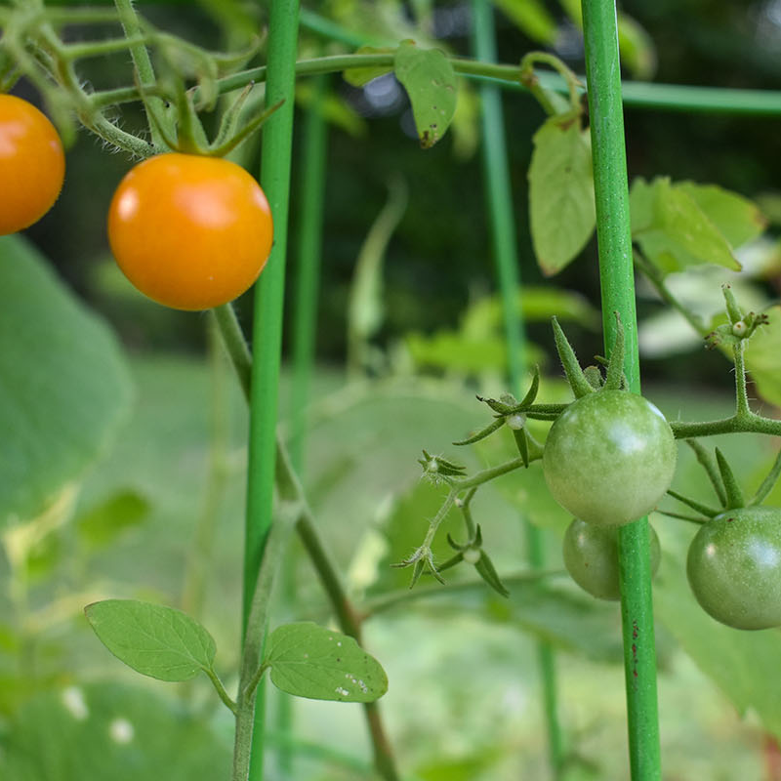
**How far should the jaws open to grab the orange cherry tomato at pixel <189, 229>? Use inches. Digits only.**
1.0

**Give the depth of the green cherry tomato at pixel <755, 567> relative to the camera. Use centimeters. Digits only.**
19.7

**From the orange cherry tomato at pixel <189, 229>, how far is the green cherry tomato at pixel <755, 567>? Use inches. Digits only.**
4.2

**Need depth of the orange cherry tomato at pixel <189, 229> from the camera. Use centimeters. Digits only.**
18.4

